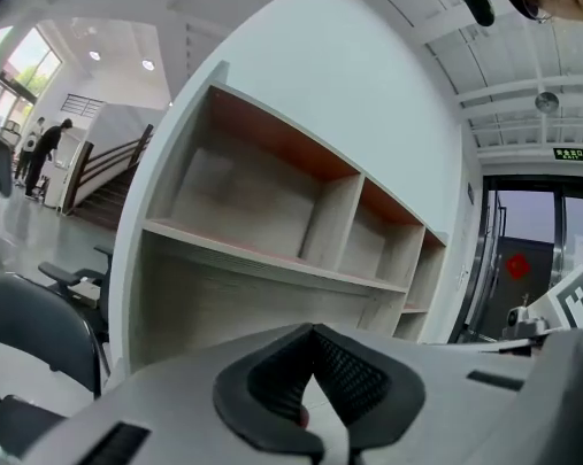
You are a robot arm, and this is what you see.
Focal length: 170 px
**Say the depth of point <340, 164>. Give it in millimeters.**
331 millimeters

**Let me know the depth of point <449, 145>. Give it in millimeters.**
806 millimeters

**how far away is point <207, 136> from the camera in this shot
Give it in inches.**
12.5 inches

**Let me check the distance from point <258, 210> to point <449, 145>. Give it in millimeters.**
1288 millimeters

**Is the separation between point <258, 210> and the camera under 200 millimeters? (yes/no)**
no

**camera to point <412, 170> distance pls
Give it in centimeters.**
60.8 centimeters

